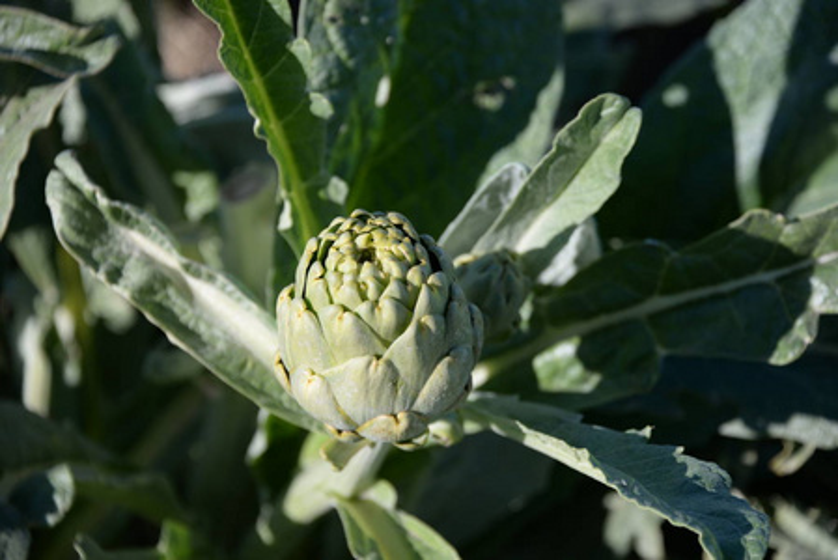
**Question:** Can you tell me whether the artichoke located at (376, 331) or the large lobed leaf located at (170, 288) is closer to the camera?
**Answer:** It's the artichoke.

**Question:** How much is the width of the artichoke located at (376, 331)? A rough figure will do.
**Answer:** Around 3 in across.

